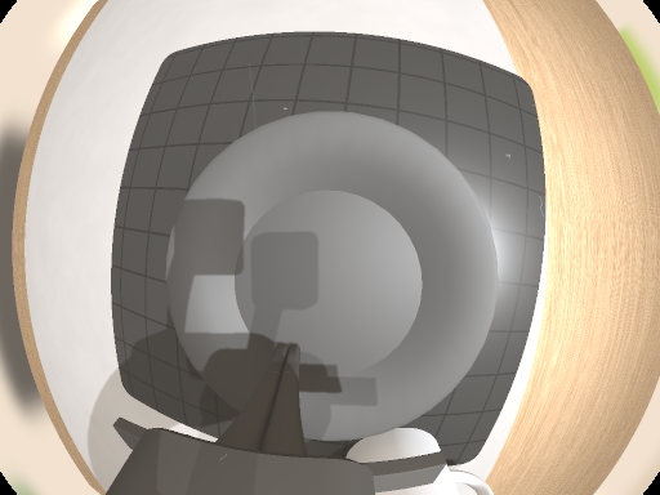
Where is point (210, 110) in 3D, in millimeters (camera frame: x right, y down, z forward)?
(-82, -95, 139)

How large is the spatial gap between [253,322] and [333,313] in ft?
0.15

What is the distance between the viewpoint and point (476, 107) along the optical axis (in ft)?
0.42

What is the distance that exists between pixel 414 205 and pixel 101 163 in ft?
0.86

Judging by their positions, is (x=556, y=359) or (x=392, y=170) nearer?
(x=392, y=170)

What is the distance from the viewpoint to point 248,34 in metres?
0.14

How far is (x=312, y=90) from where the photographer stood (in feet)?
0.44

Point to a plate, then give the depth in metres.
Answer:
[334, 271], 0.130 metres

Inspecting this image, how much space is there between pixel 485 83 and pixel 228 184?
0.19m

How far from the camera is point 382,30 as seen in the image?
0.433 feet

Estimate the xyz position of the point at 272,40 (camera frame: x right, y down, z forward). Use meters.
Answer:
(-0.043, -0.154, 0.136)

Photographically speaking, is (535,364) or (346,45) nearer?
(346,45)

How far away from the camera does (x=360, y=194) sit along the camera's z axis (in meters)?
0.13

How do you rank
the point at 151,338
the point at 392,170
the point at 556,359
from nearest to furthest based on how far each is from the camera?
the point at 392,170 < the point at 151,338 < the point at 556,359

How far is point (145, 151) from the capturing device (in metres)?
0.14

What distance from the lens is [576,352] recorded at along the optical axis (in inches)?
35.75

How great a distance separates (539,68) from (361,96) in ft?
6.33

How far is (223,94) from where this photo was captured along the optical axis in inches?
5.46
